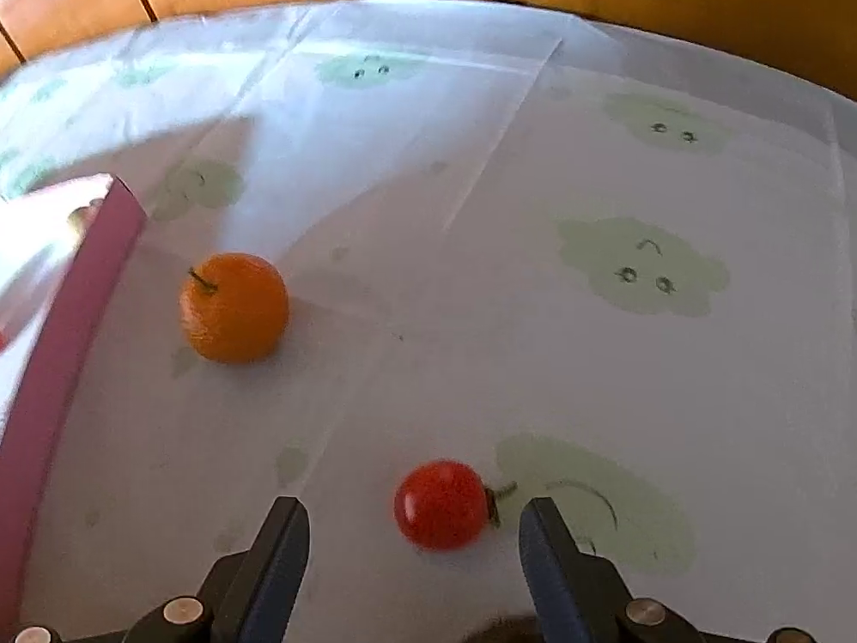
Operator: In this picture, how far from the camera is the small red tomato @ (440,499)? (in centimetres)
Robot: 13.6 cm
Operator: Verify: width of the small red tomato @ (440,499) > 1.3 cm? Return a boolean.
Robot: true
